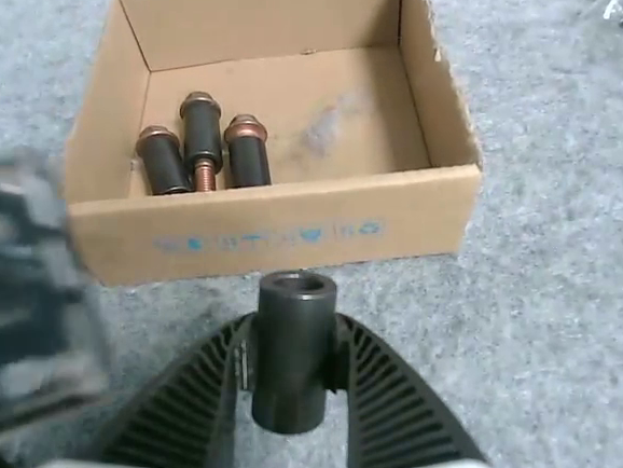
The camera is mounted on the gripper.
* **camera depth of the cardboard box @ (275, 235) (m):** 0.18
* **range to the upright black sleeve @ (294, 347) (m):** 0.11
* **the spot at pixel (592, 192) observed depth (m):** 0.22
